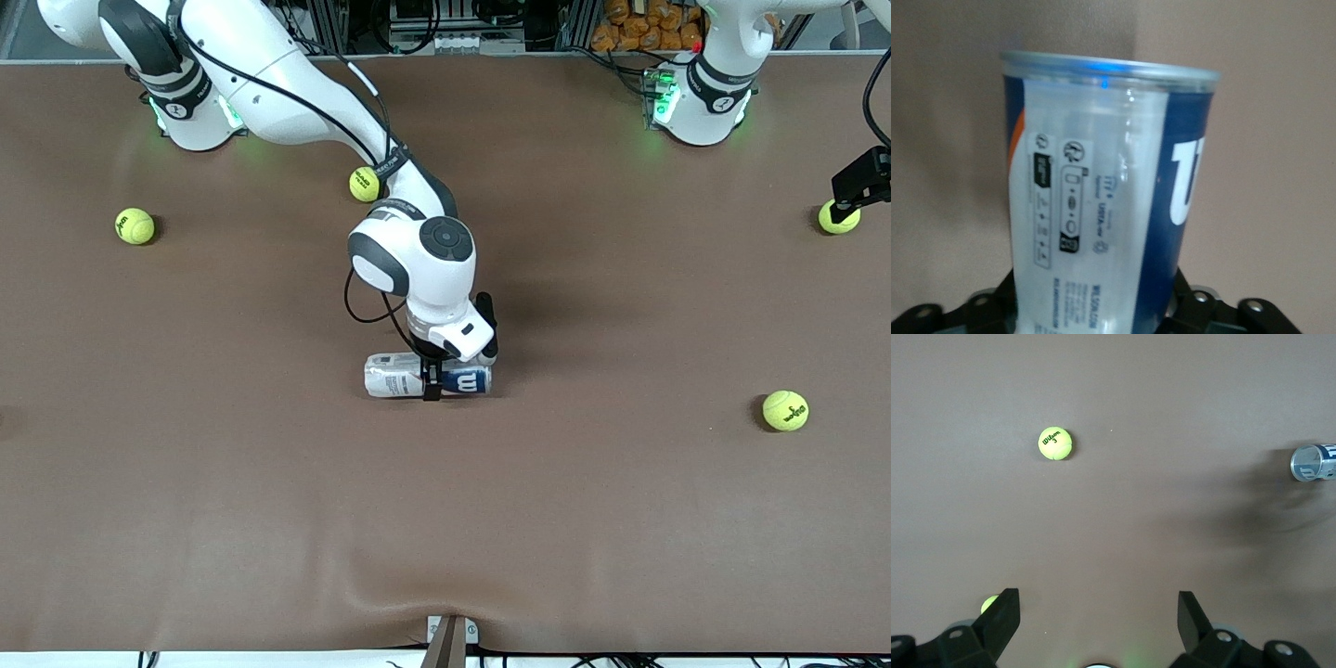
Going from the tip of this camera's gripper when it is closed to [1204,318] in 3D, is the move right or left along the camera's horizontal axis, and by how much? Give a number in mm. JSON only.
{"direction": "right", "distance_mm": 43}

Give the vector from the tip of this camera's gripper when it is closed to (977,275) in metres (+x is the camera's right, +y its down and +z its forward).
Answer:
(-0.079, 0.010, 0.011)

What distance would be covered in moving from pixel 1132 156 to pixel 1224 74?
12.7 cm

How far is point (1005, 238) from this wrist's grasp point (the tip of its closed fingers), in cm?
6.2

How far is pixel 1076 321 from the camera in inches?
3.84

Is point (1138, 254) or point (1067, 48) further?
point (1067, 48)

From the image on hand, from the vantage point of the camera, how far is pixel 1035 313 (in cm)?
10.1

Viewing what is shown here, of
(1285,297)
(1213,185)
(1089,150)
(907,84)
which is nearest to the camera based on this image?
(1089,150)

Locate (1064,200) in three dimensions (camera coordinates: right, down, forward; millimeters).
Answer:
(-16, 10, 86)

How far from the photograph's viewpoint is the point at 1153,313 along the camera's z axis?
0.348 ft

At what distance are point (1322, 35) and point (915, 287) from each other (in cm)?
31.5

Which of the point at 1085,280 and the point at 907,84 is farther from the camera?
the point at 907,84

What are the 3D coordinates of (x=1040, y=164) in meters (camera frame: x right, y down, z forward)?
(-0.023, -0.001, 0.085)

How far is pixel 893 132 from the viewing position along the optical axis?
0.468 feet

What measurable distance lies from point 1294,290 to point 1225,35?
9.16 inches

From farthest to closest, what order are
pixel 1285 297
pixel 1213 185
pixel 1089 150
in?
1. pixel 1285 297
2. pixel 1213 185
3. pixel 1089 150

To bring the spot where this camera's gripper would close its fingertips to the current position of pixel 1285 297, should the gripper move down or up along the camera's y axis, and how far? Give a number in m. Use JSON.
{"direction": "down", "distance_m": 0.060}

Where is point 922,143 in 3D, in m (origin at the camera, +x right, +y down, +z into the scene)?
(-0.106, -0.013, 0.147)

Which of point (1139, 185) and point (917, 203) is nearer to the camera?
point (1139, 185)

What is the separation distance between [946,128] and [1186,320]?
0.493 feet

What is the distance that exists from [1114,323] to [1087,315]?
1.1 cm

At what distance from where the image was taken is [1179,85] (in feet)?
0.271

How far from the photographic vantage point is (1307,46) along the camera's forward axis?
184mm

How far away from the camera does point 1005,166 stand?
0.162 meters

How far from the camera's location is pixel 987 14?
0.139 m

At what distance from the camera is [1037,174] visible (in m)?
0.086
